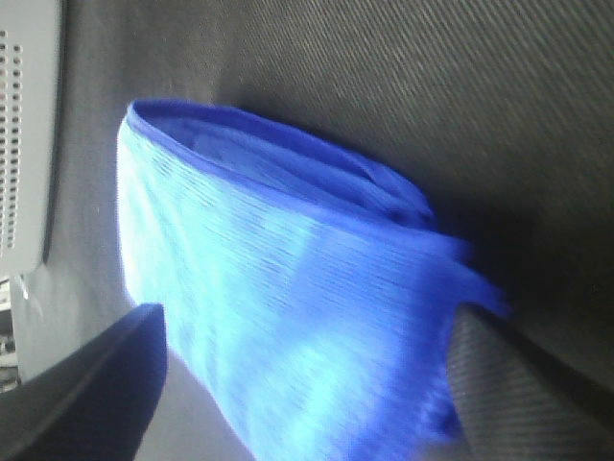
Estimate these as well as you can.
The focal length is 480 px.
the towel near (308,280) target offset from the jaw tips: 0 centimeters right, 0 centimeters up and 2 centimeters forward.
